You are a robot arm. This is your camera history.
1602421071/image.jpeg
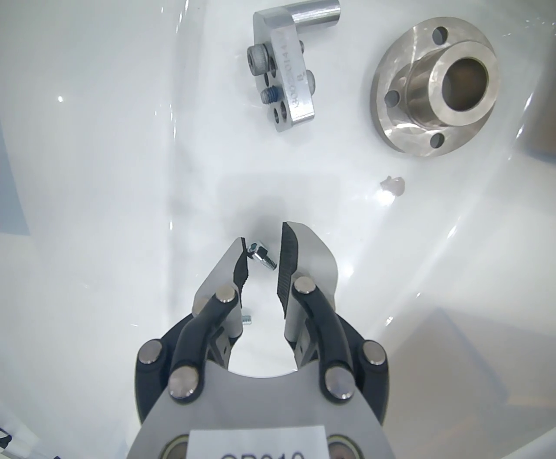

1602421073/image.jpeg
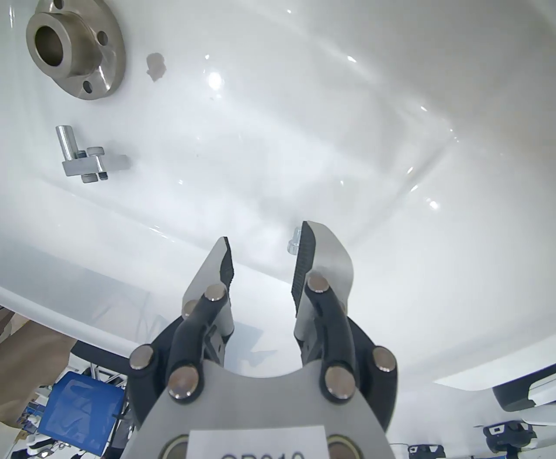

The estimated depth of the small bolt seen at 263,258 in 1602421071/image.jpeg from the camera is 0.14 m.
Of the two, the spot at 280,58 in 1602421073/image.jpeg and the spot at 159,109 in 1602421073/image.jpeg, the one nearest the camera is the spot at 280,58 in 1602421073/image.jpeg.
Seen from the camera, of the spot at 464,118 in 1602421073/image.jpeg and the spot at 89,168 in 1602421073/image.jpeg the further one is the spot at 89,168 in 1602421073/image.jpeg.
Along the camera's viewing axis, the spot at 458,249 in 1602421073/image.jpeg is 0.17 m out.
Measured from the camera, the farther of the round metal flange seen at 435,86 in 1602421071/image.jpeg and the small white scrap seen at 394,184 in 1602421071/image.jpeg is the small white scrap.
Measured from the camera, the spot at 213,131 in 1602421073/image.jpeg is 0.14 m away.
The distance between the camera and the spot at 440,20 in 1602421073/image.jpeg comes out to 0.09 m.
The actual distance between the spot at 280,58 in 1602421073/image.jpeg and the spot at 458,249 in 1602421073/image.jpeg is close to 0.20 m.
